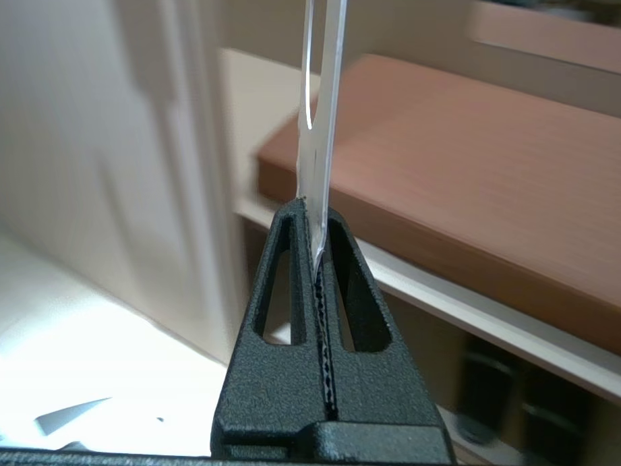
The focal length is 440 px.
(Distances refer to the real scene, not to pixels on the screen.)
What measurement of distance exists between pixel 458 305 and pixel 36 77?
70.1 centimetres

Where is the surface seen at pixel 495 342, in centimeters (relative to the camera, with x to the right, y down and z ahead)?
(25.3, 15.2, 62.0)

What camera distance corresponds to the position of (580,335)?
60.4 cm

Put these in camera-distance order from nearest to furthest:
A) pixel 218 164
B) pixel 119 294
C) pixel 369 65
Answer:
1. pixel 218 164
2. pixel 369 65
3. pixel 119 294

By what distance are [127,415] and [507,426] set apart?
788 millimetres

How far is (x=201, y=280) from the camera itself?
761 millimetres

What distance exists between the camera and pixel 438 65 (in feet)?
3.040

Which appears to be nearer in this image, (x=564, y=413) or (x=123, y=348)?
(x=564, y=413)

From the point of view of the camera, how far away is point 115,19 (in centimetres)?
45.3

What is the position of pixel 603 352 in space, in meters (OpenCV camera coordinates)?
(0.380, 0.156, 0.596)

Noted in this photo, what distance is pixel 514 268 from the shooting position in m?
0.588

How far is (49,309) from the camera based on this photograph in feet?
3.561

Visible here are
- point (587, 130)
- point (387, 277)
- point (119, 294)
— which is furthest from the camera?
point (119, 294)

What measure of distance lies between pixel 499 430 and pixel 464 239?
0.463 meters

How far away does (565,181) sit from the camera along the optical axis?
2.239 ft

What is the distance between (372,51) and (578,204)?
0.546 m

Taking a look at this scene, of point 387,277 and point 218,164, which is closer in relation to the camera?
point 218,164

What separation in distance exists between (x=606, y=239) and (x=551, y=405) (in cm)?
42.8

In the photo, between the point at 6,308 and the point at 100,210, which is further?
the point at 6,308

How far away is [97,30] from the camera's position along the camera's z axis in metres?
0.477

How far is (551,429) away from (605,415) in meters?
0.091

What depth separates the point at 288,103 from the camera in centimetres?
96.4

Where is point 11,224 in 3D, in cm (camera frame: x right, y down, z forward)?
(-87.8, -2.6, 117.2)
